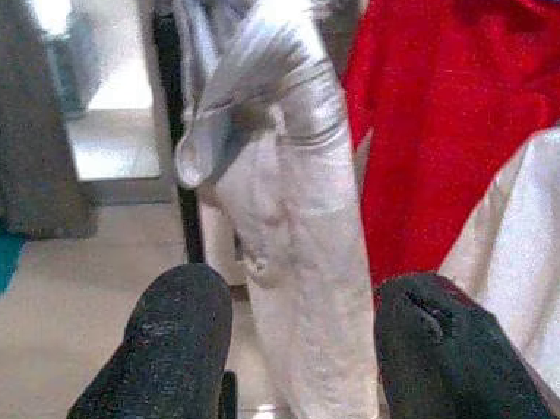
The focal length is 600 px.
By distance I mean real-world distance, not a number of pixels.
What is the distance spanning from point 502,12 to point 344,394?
0.410 meters

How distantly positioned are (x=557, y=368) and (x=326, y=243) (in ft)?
0.718

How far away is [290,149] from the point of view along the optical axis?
1.700 feet

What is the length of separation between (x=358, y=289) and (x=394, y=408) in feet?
1.605

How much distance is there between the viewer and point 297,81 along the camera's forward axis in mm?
481

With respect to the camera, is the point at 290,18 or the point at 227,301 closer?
the point at 227,301

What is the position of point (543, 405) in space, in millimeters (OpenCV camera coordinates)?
(29, 21, 64)

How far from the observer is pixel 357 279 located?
0.568 m

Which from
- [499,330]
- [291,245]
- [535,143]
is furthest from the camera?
[291,245]

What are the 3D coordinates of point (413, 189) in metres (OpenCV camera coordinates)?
(0.154, -0.023, 0.700)

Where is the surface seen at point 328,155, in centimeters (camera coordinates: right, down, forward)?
(4.1, -4.5, 50.7)

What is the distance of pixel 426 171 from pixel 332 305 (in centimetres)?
20.4

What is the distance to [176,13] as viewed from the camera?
582mm

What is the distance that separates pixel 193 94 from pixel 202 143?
0.163 feet

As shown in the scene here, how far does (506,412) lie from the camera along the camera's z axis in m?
0.063

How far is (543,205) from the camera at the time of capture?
15.72 inches

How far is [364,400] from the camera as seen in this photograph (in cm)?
63.7

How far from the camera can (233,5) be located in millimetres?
578

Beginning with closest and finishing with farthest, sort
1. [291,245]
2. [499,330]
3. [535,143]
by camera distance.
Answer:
[499,330] → [535,143] → [291,245]

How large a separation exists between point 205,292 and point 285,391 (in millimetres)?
610

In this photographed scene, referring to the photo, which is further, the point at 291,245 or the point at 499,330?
the point at 291,245

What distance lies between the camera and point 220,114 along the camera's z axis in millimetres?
562
